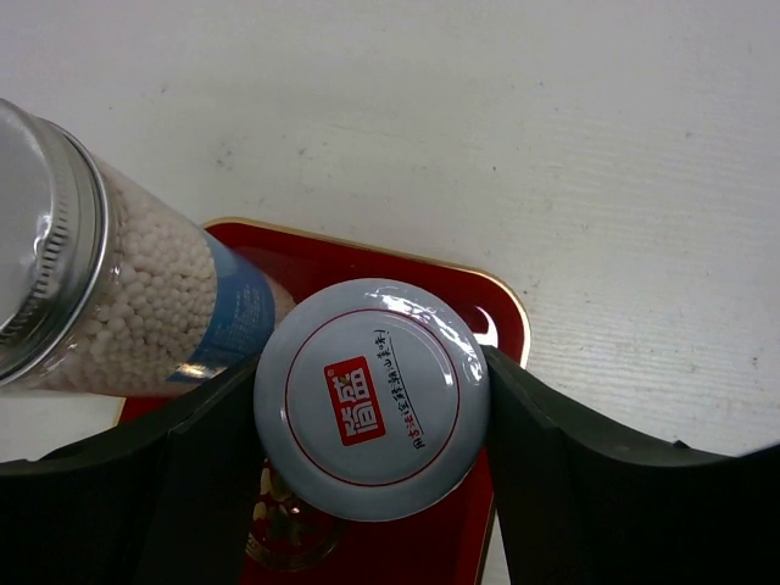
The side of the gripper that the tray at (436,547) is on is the right.
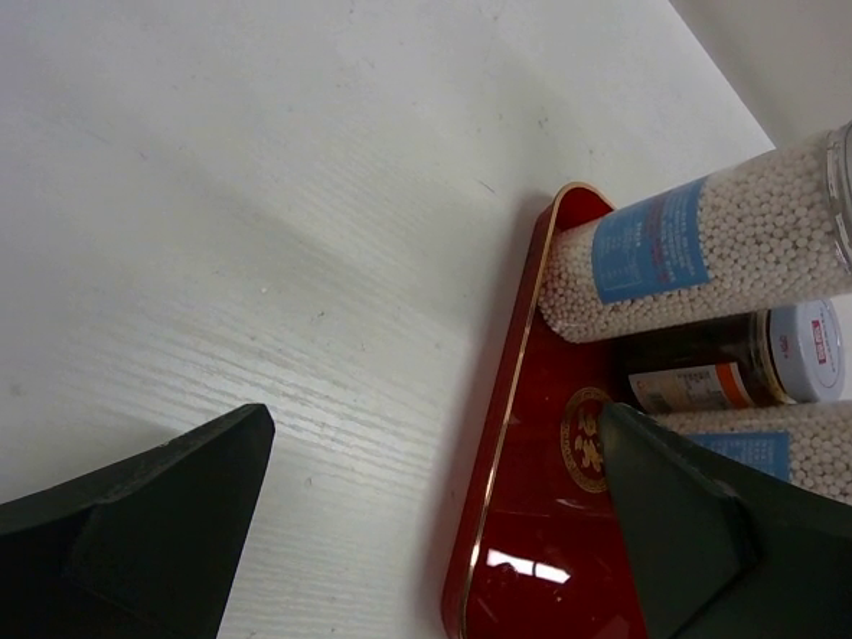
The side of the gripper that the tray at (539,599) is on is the right.
